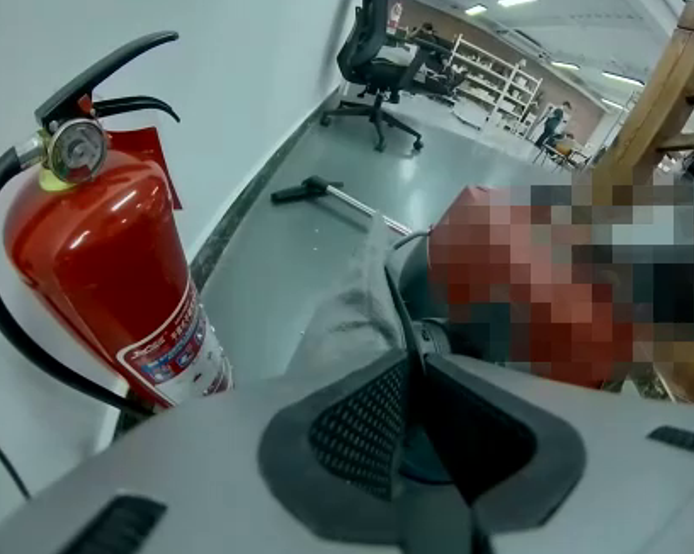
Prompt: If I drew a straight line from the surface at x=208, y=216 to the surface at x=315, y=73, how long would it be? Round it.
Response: approximately 93 cm

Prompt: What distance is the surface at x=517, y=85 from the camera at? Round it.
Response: approximately 338 cm

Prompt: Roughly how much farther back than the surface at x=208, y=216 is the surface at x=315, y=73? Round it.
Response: approximately 46 cm

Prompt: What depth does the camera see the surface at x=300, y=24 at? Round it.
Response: approximately 56 cm

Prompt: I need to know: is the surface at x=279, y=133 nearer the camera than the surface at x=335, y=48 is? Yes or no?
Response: yes

